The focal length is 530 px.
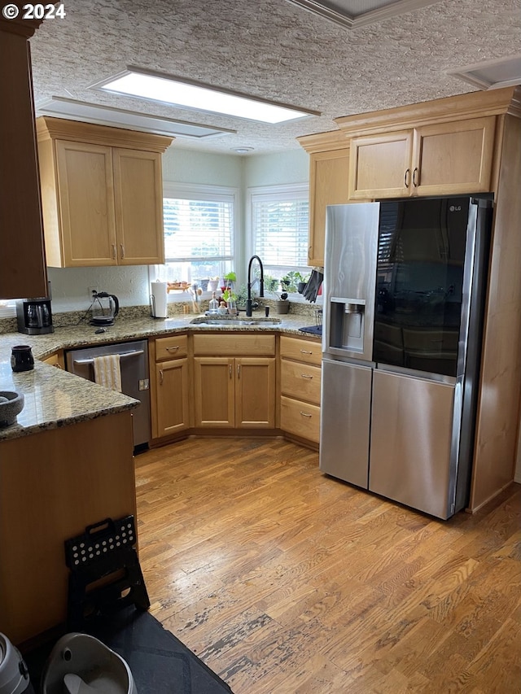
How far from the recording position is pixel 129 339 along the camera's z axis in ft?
12.2

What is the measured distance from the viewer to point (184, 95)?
9.16 ft

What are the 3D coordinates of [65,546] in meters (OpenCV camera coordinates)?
(-0.76, 0.77, 2.04)

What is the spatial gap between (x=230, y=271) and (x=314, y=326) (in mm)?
1405

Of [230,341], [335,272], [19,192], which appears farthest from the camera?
[230,341]

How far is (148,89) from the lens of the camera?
8.80ft

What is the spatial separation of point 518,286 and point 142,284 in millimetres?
2897

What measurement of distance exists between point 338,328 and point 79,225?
193 centimetres

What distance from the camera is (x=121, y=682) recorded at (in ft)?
5.67

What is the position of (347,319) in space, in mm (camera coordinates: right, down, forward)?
(548, -175, 3324)

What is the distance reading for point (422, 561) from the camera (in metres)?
2.65

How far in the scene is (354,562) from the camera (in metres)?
2.64

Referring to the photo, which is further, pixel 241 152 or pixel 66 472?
pixel 241 152

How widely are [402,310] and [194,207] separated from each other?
2.51m

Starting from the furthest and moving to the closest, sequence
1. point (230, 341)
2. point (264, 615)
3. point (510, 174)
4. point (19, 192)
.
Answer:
point (230, 341), point (510, 174), point (264, 615), point (19, 192)

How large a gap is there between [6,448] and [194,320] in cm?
259

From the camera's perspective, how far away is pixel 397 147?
3.07m

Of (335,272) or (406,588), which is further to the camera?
(335,272)

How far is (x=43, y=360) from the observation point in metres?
3.15

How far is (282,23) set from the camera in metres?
1.85

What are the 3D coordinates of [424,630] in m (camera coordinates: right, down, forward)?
(0.68, 1.18, 2.18)

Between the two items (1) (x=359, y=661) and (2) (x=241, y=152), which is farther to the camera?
(2) (x=241, y=152)

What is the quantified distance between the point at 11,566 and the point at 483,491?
2581 millimetres
